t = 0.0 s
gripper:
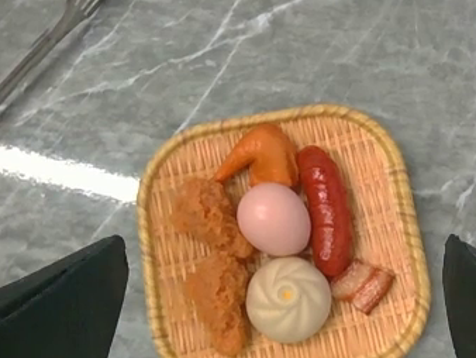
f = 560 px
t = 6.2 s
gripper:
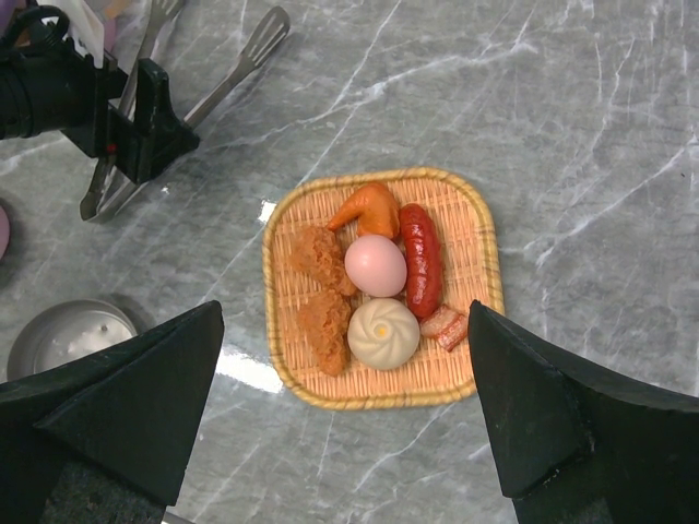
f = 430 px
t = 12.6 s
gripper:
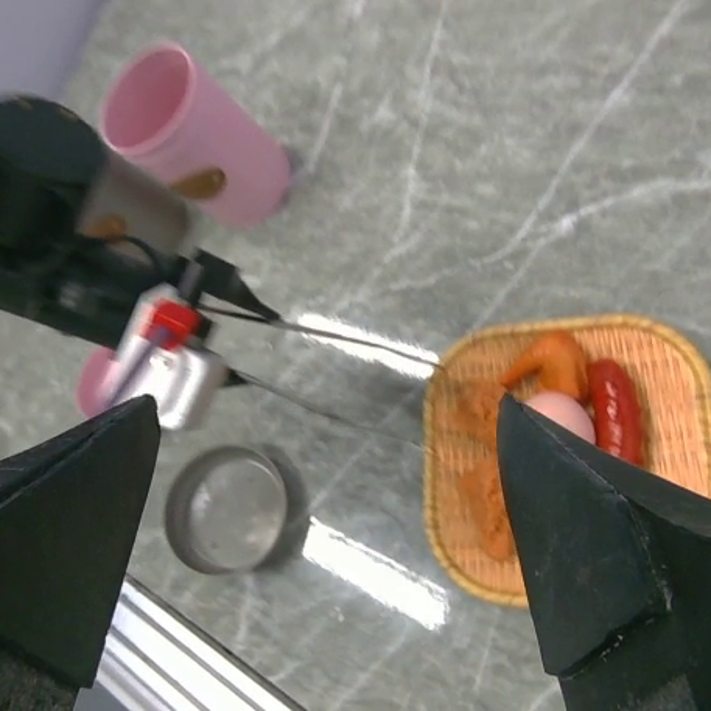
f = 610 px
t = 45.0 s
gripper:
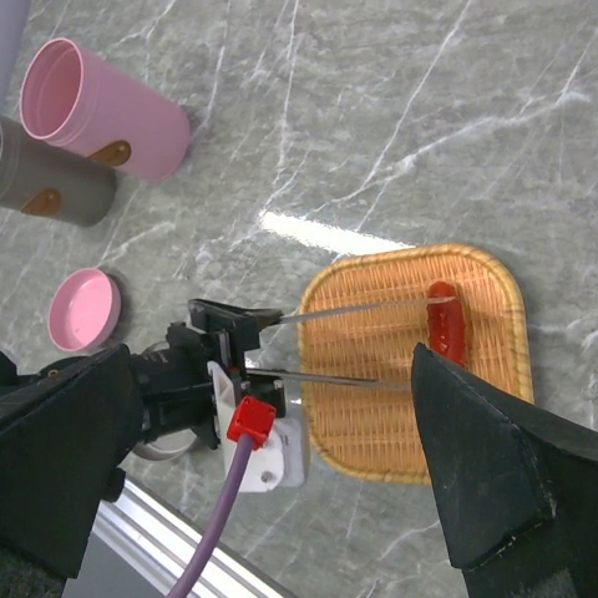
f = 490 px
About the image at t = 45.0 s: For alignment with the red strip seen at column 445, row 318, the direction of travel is right.
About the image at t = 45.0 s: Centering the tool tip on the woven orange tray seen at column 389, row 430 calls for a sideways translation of 9.6 cm right.
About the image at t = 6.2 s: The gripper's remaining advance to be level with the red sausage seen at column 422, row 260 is 14.4 cm.
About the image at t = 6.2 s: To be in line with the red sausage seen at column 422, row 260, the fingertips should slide 5.7 cm right.
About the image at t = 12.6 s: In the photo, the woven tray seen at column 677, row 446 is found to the right of the gripper.
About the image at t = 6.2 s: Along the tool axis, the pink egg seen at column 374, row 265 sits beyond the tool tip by 13.5 cm.
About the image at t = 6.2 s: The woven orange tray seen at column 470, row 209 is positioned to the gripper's right.
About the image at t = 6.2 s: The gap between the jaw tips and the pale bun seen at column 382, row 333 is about 19.5 cm.
